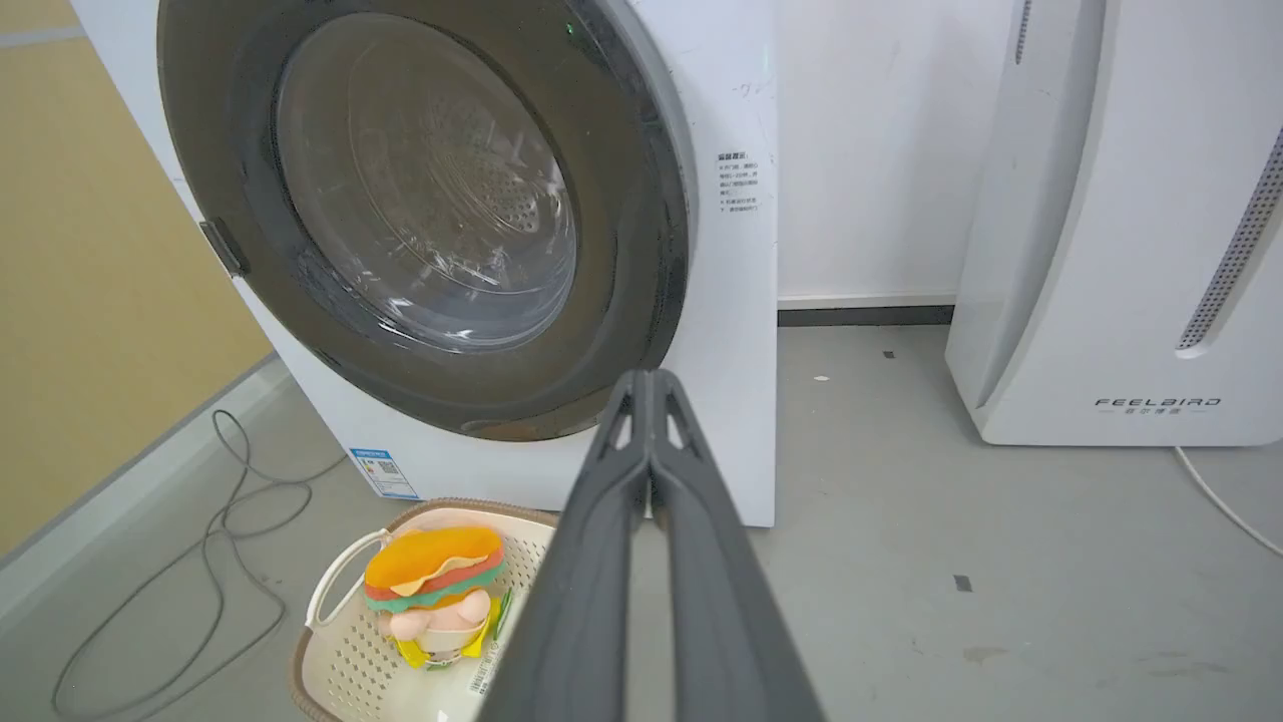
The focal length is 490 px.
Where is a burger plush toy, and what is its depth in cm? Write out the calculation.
Location: (434, 570)
Endpoints: (431, 530), (438, 663)
Size in pixels = sqrt((438 - 431)**2 + (663 - 530)**2) = 133 px
Real size ~ 14.7 cm
Distance = focal length * real size / size in pixels = 490 * 14.7 / 133 = 54.2 cm
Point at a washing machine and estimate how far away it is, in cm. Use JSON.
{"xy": [469, 171], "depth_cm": 46.6}
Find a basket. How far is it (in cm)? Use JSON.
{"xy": [354, 683], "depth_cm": 50.5}
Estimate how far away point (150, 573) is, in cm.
76.8
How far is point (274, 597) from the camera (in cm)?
69.6
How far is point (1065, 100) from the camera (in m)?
0.461
